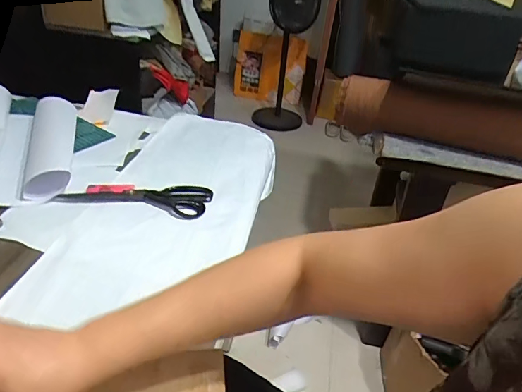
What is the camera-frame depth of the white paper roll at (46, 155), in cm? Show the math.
Edge pixels: (57, 97), (43, 201)
Physical span across the view ≈ 19.7 cm
Apparent span = √((57 - 43)² + (201 - 97)²) = 105 px
Focal length ≈ 410 px
Depth = focal length × physical span / apparent span = 410 × 19.7 / 105 = 76.9 cm
